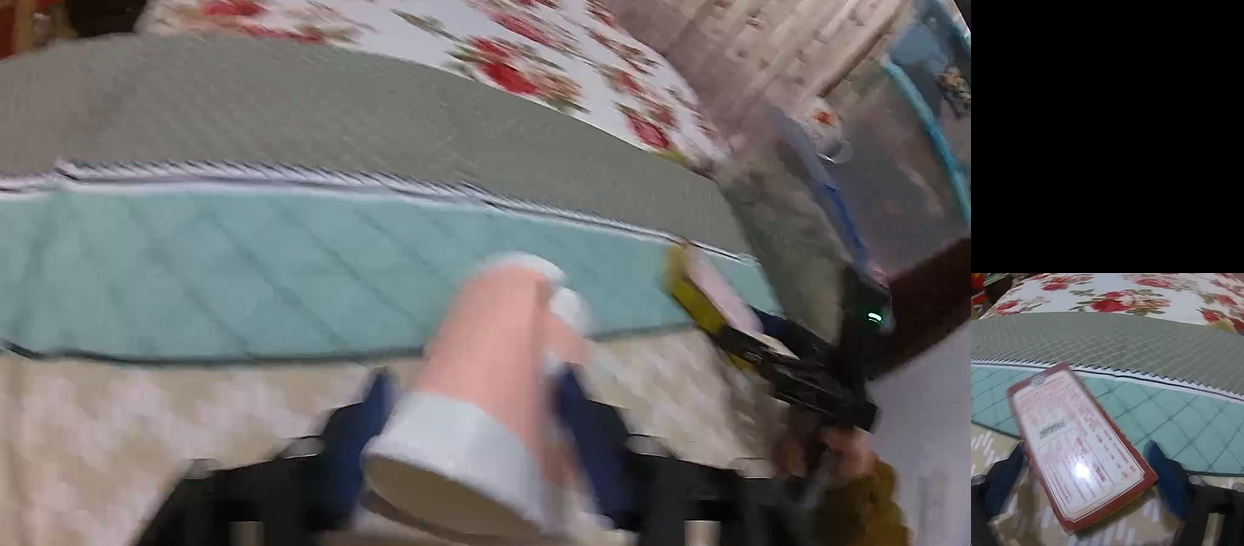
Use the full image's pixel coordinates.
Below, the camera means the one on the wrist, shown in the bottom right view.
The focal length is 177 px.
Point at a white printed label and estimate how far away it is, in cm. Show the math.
Location: (1078, 446)
Opposite edges: (1036, 463), (1105, 419)
Span in the image = √((1105 - 1036)² + (463 - 419)²) = 82 px
True span ≈ 5.2 cm
Distance = focal length · true span / span in the image = 177 · 5.2 / 82 = 11.2 cm
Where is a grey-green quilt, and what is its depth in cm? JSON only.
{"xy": [1086, 340], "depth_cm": 21.9}
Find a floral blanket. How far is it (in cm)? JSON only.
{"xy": [1129, 289], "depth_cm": 50.5}
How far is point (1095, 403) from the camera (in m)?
0.126
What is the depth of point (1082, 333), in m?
0.233
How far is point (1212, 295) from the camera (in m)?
0.447
